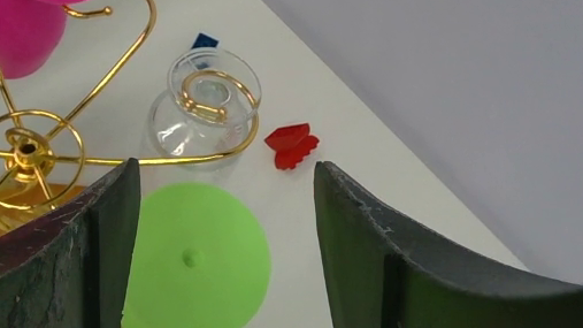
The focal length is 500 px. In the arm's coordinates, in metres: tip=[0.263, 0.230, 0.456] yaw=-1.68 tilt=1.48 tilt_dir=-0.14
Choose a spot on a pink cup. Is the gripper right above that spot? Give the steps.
Pink cup: at (24, 22)
Where the gripper would land: (162, 262)
Error right in the image ≈ -0.102 m
Error up in the image ≈ 0.178 m
Image right, in the arm's axes = (cos(yaw), sin(yaw)) = (cos(-1.68), sin(-1.68)) = (-0.109, -0.994)
Image up, in the arm's axes = (-sin(yaw), cos(yaw)) = (0.994, -0.109)
Move = error right × image right + error up × image up = -0.102 × (-0.109, -0.994) + 0.178 × (0.994, -0.109) = (0.188, 0.082) m
New position = tip + move = (0.263, 0.230) + (0.188, 0.082) = (0.451, 0.312) m
Distance to move = √(0.188² + 0.082²) = 0.205 m
Lined up (within 0.02 m)? 0.205 ≥ 0.02, so no
